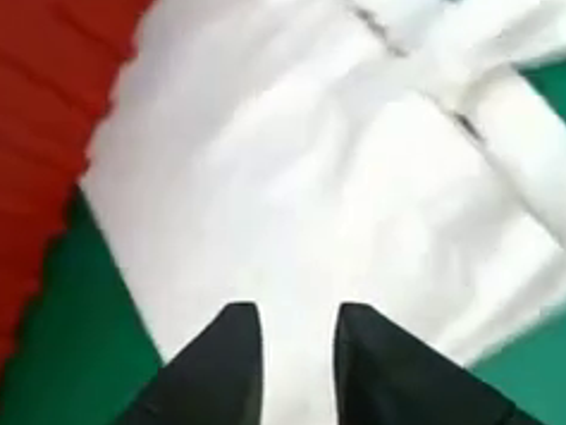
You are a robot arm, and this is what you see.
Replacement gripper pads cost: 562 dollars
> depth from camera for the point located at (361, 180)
0.319 m
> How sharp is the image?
Blurry and low in detail
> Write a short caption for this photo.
A robot gripper hovers over crumpled white material on a green surface, with something red and ridged to one side.
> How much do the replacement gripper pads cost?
The replacement gripper pads cost 562 dollars.
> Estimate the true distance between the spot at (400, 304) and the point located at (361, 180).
0.054 m
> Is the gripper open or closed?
Partly open
